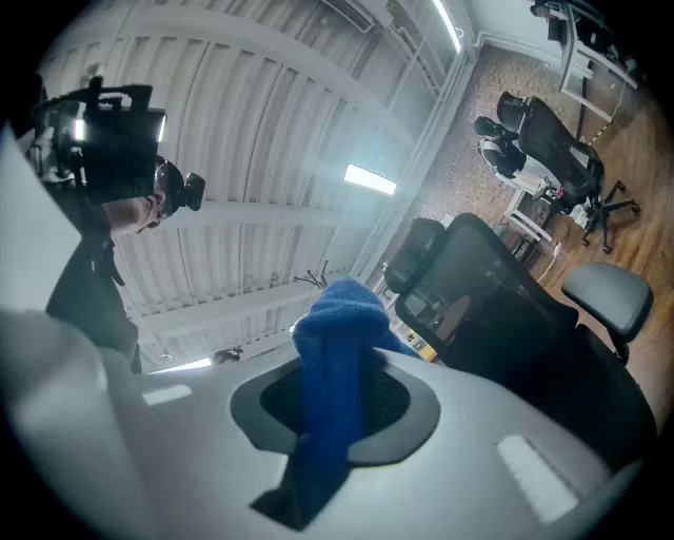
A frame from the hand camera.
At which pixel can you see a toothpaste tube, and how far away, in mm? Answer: This image doesn't seem to have a toothpaste tube in it.
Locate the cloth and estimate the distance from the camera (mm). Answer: <338, 339>, 83 mm
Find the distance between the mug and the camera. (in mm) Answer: I don't see a mug.
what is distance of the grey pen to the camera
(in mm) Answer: I don't see any grey pen in this image.
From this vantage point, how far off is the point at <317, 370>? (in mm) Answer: Around 77 mm.
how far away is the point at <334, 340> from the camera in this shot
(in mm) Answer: Around 83 mm.
